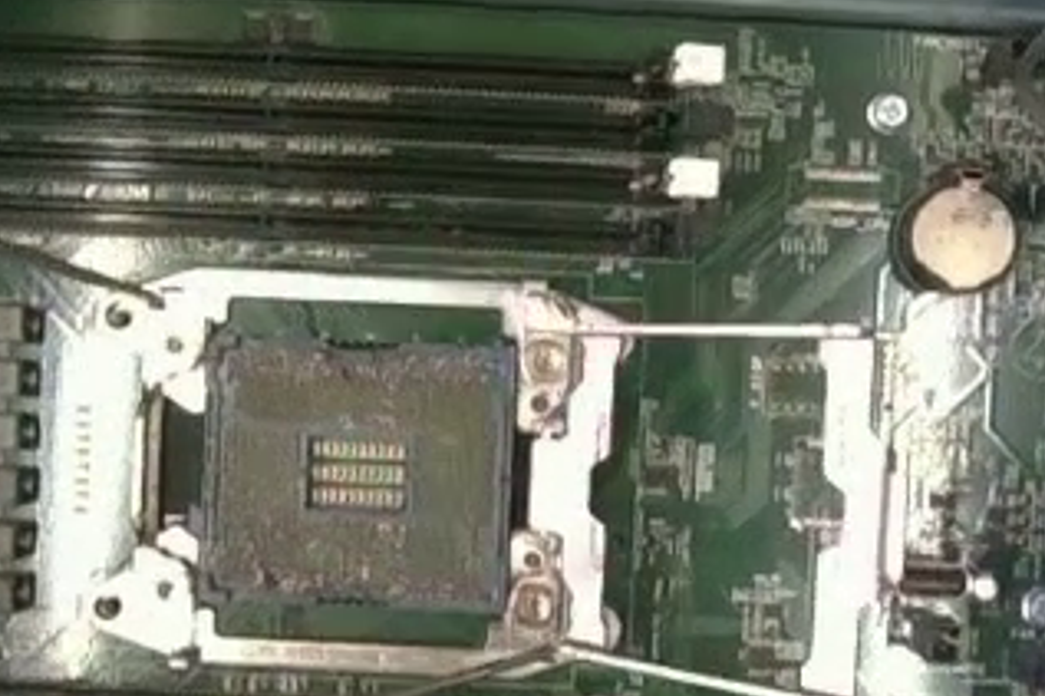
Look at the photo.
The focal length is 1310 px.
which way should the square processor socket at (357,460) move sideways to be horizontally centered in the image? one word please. Right
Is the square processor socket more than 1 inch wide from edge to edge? Yes
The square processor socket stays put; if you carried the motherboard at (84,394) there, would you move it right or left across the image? Right
